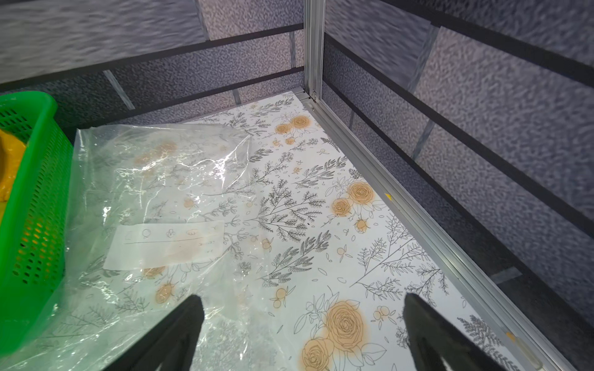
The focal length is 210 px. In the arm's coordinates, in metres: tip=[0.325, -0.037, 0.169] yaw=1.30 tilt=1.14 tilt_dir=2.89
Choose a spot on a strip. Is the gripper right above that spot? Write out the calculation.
Strip: at (500, 163)
Spot straight below the gripper: (304, 340)
Gap right in the image ≈ 0.221 m
Gap up in the image ≈ 0.149 m
Image right, in the arm's axes = (cos(yaw), sin(yaw)) = (cos(1.30), sin(1.30)) = (0.267, 0.964)
Image up, in the arm's axes = (-sin(yaw), cos(yaw)) = (-0.964, 0.267)
Move = gap right * image right + gap up * image up = 0.221 * (0.267, 0.964) + 0.149 * (-0.964, 0.267) = (-0.085, 0.253) m
Target = tip + move = (0.325, -0.037) + (-0.085, 0.253) = (0.240, 0.216) m
Length of the move = sqrt((-0.085)^2 + 0.253^2) = 0.267 m
Lined up (within 0.02 m)? 0.267 >= 0.02, so no
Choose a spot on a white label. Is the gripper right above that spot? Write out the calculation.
White label: at (145, 245)
Spot straight below the gripper: (304, 340)
Gap right in the image ≈ -0.217 m
Gap up in the image ≈ 0.098 m
Image right, in the arm's axes = (cos(yaw), sin(yaw)) = (cos(1.30), sin(1.30)) = (0.267, 0.964)
Image up, in the arm's axes = (-sin(yaw), cos(yaw)) = (-0.964, 0.267)
Move = gap right * image right + gap up * image up = -0.217 * (0.267, 0.964) + 0.098 * (-0.964, 0.267) = (-0.152, -0.183) m
Target = tip + move = (0.325, -0.037) + (-0.152, -0.183) = (0.173, -0.220) m
Length of the move = sqrt((-0.152)^2 + (-0.183)^2) = 0.238 m
Lined up (within 0.02 m)? 0.238 >= 0.02, so no
